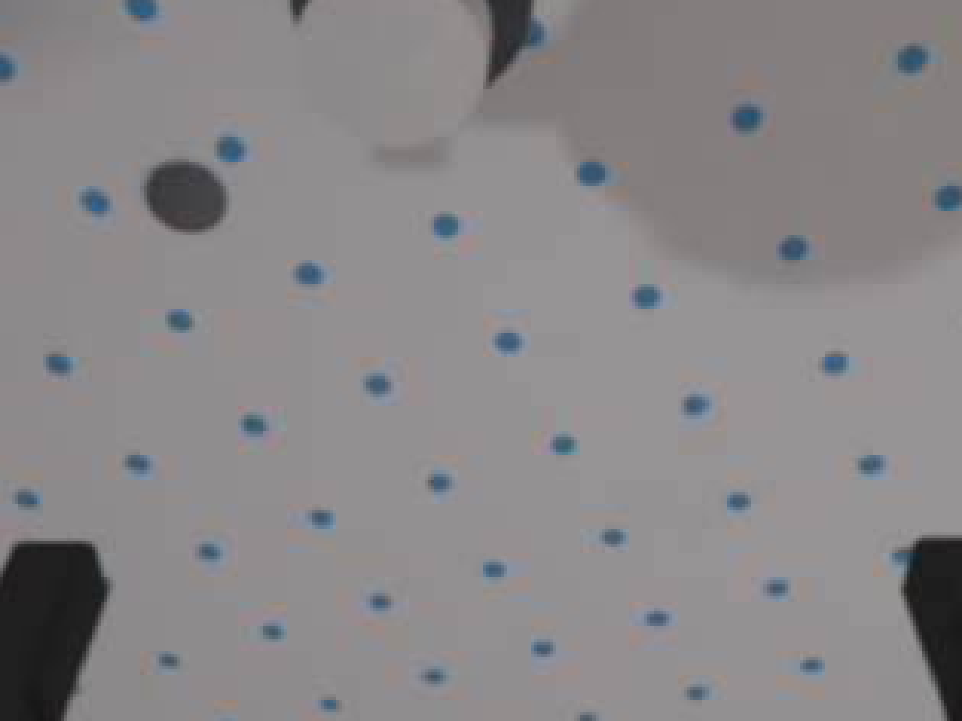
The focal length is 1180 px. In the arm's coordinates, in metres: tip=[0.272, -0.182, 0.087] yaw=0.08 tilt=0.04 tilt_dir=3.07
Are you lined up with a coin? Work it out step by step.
Coin: pixel (184, 197)
Going straight down, the gripper lands at: (537, 30)
Offset right in the image ≈ -0.090 m
Offset up in the image ≈ -0.046 m
Image right, in the arm's axes = (cos(yaw), sin(yaw)) = (cos(0.08), sin(0.08)) = (0.997, 0.080)
Image up, in the arm's axes = (-sin(yaw), cos(yaw)) = (-0.080, 0.997)
Move = offset right × image right + offset up × image up = -0.090 × (0.997, 0.080) + (-0.046) × (-0.080, 0.997) = (-0.086, -0.053) m
Target = tip + move = (0.272, -0.182) + (-0.086, -0.053) = (0.186, -0.235) m
Length of the move = √((-0.086)² + (-0.053)²) = 0.101 m
Lined up (within 0.02 m)? 0.101 ≥ 0.02, so no
